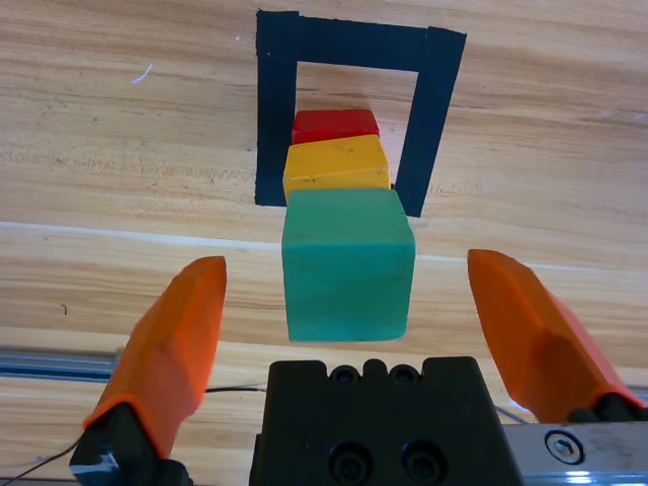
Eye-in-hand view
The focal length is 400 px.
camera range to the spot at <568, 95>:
0.210 metres
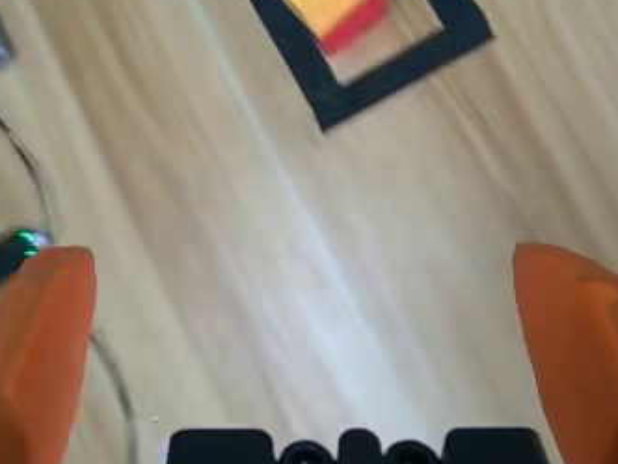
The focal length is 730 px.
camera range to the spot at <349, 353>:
0.386 metres
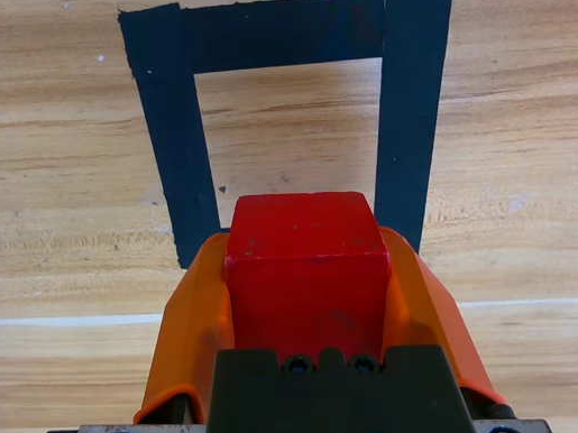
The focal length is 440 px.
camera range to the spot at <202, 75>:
0.147 metres
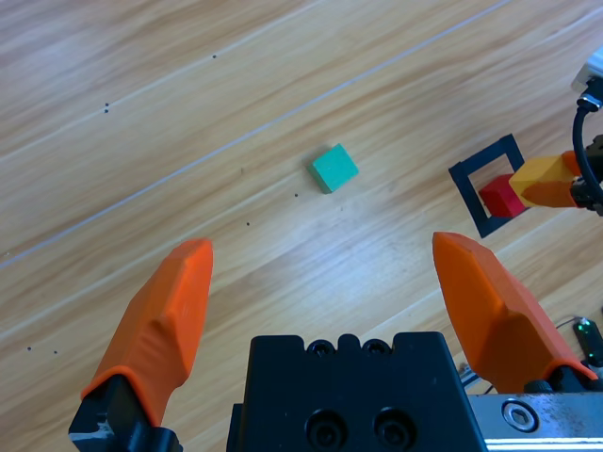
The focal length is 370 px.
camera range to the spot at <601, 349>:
0.505 metres
